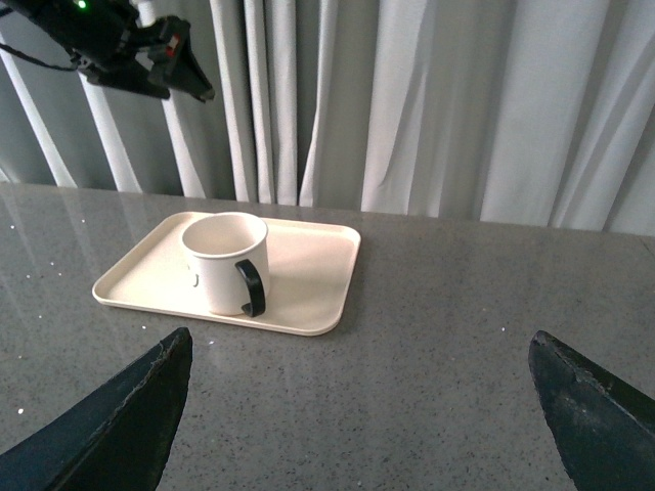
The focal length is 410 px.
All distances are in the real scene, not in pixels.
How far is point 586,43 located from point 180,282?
0.559 meters

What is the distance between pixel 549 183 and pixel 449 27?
0.256 metres

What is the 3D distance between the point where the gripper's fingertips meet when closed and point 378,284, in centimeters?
41.0

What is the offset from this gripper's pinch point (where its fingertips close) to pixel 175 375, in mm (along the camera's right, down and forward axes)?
(-41, 5, -12)

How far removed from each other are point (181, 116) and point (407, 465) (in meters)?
0.579

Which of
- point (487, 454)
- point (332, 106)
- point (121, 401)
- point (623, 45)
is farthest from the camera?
point (332, 106)

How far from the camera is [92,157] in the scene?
75.6cm

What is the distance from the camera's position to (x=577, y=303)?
474 mm

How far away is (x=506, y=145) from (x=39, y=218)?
73.7 cm

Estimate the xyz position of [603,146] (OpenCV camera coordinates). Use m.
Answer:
(0.361, -0.135, 0.528)

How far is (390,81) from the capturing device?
0.529 m

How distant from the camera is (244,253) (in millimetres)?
405

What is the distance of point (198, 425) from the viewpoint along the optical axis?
345mm

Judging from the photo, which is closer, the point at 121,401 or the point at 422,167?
the point at 121,401

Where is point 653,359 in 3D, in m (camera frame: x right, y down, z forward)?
(0.324, 0.109, 0.401)

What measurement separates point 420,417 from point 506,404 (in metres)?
0.080

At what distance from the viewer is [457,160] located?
606 millimetres

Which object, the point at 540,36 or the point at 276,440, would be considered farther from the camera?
the point at 540,36

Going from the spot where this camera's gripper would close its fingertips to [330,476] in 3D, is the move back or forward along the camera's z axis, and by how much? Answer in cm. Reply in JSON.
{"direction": "forward", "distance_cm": 20.7}

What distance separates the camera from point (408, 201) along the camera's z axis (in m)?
0.638

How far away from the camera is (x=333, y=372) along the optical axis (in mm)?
390

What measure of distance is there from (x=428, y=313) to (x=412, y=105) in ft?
0.899

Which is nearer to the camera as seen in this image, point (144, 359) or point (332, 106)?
point (144, 359)

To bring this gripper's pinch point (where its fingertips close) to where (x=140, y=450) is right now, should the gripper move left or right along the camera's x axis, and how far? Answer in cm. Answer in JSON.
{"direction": "left", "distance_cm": 4.3}

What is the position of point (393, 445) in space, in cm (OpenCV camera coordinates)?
(5.3, 15.8, 32.7)

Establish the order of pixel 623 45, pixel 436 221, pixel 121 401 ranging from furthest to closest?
1. pixel 436 221
2. pixel 623 45
3. pixel 121 401

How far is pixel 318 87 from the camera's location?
0.559m
